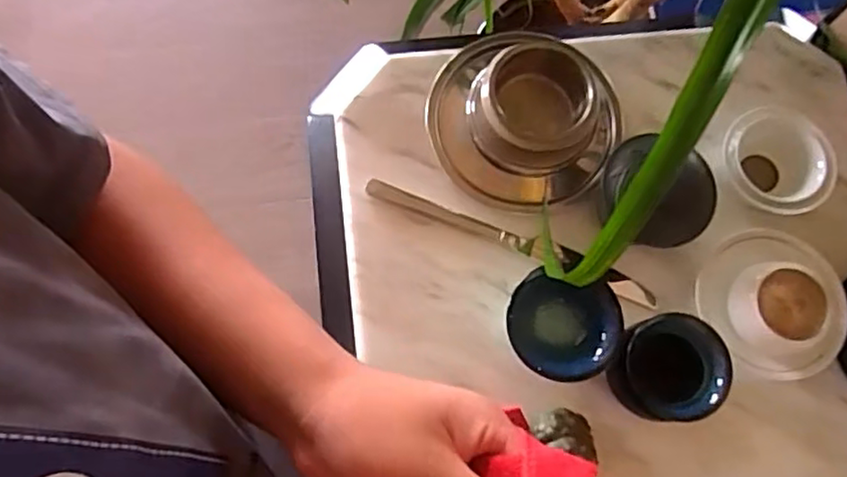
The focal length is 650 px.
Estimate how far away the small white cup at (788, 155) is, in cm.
44.6
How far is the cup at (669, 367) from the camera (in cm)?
39.1
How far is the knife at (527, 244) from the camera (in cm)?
44.3
